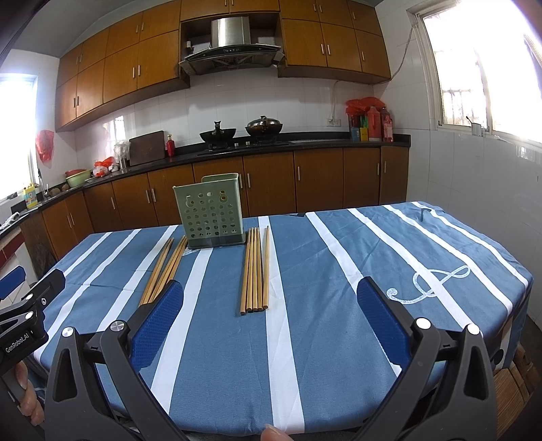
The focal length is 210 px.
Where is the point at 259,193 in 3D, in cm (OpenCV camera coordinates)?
(-8.3, -20.0, 155.8)

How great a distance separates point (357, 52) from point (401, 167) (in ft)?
3.92

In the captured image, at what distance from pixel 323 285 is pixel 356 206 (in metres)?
1.58

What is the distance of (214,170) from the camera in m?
1.45

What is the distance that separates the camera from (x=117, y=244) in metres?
0.47

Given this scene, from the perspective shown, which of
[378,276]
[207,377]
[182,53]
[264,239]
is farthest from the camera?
[182,53]

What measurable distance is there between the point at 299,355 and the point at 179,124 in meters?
2.11

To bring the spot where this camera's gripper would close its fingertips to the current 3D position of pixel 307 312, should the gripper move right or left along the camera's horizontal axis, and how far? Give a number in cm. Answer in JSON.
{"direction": "right", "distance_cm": 4.6}

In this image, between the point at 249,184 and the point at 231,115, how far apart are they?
0.82 meters

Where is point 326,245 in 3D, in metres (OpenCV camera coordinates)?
(0.111, 0.050, 0.406)

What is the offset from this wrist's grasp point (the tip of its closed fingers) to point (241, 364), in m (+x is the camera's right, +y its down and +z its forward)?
(-0.033, 0.117, 0.055)

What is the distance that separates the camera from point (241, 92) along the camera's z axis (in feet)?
5.69

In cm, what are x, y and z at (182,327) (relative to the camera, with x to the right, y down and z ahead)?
(-11.7, 14.1, 23.0)

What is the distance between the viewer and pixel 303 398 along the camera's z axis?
5.57 inches

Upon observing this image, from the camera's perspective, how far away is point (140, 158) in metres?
1.74

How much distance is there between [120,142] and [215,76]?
1176mm

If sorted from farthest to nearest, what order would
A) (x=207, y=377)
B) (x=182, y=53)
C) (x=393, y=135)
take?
(x=393, y=135) > (x=182, y=53) > (x=207, y=377)

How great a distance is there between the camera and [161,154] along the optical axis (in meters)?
1.77

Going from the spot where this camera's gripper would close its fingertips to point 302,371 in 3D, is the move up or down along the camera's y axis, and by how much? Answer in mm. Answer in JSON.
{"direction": "down", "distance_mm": 118}

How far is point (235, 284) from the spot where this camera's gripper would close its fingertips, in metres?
0.20

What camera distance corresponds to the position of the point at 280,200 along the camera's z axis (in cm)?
160.2

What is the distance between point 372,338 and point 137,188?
1.72 meters

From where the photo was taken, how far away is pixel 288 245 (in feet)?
1.39

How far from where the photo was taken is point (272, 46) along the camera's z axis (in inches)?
48.77

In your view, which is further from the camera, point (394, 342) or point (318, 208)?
point (318, 208)
